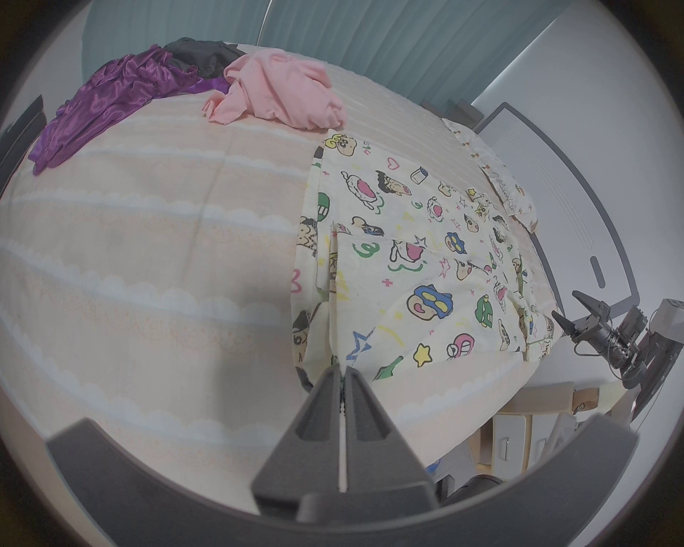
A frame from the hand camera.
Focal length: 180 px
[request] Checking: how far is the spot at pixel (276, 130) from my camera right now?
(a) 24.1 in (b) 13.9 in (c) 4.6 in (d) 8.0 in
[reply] d
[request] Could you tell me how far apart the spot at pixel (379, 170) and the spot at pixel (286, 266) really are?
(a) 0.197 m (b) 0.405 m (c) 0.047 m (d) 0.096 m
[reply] a
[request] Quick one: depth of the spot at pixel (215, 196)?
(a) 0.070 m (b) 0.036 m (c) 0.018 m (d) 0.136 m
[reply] d
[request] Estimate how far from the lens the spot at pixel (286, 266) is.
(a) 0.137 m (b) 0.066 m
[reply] a
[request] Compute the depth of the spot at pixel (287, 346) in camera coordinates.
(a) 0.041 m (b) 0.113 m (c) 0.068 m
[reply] b
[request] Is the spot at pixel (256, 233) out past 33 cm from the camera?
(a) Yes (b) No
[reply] b
